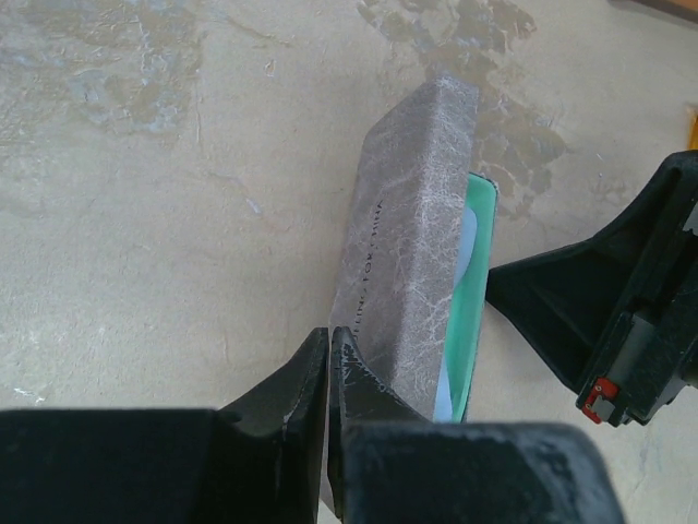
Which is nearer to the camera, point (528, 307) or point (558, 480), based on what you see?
point (558, 480)

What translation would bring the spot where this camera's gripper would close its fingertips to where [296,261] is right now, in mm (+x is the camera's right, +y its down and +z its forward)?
(-20, -27, 60)

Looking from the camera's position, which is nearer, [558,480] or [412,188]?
[558,480]

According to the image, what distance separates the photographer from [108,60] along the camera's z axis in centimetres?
19.1

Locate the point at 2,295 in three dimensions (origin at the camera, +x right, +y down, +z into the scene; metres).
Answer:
(-0.141, 0.012, 0.167)

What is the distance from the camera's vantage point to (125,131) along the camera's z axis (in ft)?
0.622

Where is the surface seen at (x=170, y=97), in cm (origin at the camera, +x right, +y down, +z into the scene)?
(-8.7, -7.9, 19.8)

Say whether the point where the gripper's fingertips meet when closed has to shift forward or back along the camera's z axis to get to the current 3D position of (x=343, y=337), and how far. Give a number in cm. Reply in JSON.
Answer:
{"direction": "back", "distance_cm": 2.0}

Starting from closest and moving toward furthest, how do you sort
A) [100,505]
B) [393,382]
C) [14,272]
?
[100,505]
[393,382]
[14,272]

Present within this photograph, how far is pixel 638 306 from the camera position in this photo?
150 millimetres

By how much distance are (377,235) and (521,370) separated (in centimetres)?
14.5

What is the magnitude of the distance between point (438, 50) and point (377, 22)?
40mm

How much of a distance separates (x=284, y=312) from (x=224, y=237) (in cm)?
4.5

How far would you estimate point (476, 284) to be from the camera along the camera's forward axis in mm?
193

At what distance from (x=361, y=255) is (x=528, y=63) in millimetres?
203

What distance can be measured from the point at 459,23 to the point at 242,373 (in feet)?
0.787

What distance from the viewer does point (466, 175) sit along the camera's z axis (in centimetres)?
14.1

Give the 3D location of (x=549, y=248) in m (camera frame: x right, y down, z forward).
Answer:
(0.121, -0.011, 0.262)

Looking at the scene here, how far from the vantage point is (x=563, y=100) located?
28.1 centimetres

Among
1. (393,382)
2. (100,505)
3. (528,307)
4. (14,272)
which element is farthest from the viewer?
(528,307)

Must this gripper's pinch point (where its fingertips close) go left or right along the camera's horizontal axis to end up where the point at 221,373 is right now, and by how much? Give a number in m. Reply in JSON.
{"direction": "left", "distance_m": 0.052}

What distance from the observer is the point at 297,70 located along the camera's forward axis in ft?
0.724

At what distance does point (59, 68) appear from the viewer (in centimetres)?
18.4

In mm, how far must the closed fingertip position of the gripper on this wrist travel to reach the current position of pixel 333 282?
67

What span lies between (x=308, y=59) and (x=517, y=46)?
0.472 ft

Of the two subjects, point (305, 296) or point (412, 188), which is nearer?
point (412, 188)

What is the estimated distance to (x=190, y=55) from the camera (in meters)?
0.203
